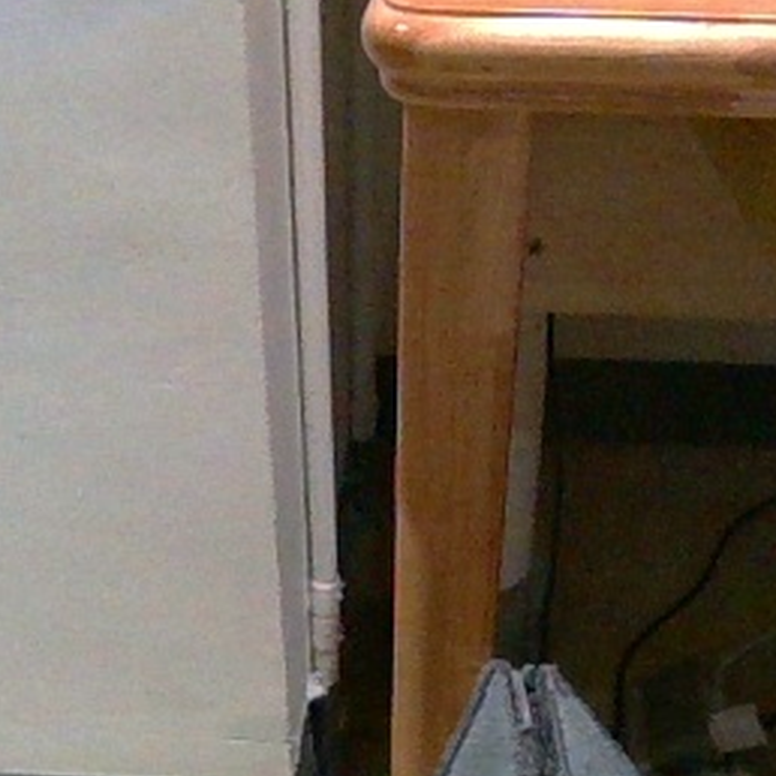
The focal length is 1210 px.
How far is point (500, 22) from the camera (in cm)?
32.4
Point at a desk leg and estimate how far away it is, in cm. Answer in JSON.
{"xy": [464, 160], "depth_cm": 34.8}
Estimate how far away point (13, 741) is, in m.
0.909
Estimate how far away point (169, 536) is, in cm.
80.7
